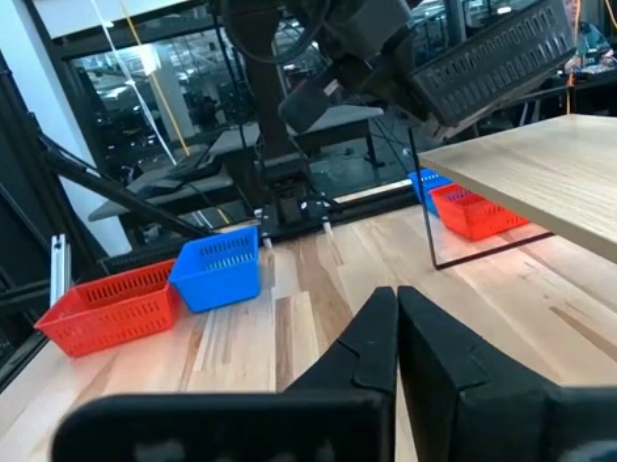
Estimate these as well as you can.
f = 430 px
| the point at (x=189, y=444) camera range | 3.7 cm |
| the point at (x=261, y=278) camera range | 62.4 cm |
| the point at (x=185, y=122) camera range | 350.4 cm |
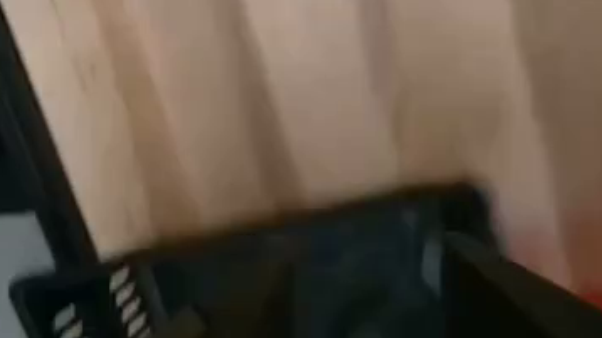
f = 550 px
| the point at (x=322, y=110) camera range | 20.2 cm |
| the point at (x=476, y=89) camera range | 18.8 cm |
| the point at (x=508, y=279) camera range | 8.2 cm |
